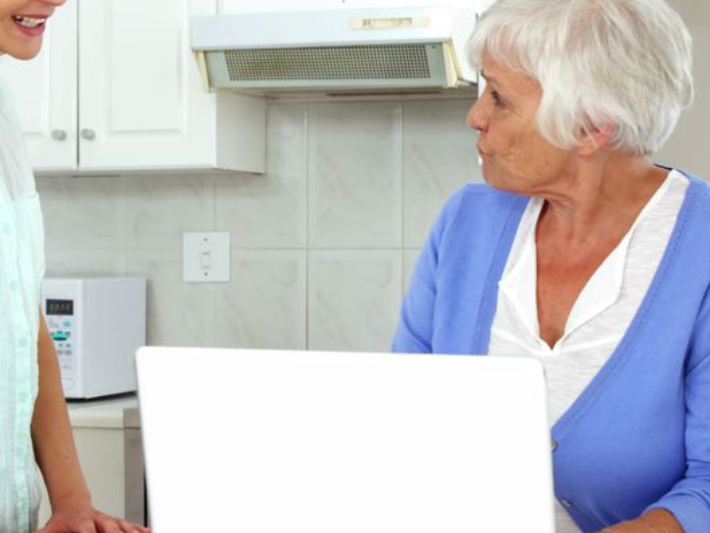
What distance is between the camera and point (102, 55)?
3.41 m

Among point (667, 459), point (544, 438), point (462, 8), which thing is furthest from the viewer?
point (462, 8)

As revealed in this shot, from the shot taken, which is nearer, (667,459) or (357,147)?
(667,459)

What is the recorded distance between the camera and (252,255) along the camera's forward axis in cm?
363

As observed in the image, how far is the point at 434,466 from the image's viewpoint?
102cm

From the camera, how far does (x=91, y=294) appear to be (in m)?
3.48

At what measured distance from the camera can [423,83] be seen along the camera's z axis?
3.16 m

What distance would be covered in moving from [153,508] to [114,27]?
95.8 inches

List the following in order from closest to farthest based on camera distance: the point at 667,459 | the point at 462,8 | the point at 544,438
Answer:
the point at 544,438 < the point at 667,459 < the point at 462,8

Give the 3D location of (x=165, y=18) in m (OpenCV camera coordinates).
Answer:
(-0.44, -0.57, 3.34)

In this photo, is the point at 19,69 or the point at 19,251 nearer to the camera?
the point at 19,251

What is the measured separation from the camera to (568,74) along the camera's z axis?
1.50m

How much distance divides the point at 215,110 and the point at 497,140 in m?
1.82

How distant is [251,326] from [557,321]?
2.11 meters

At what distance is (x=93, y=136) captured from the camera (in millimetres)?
3412

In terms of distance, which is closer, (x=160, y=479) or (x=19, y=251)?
(x=160, y=479)

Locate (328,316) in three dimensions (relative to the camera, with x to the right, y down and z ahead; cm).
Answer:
(-7, 12, 357)

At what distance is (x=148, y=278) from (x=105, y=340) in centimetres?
27

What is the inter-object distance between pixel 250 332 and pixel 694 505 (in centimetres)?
238

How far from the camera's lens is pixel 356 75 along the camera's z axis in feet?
10.5

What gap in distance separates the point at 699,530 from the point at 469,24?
189 centimetres

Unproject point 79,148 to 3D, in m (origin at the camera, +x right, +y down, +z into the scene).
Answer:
(-0.65, -0.28, 3.43)

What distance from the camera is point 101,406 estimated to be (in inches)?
133
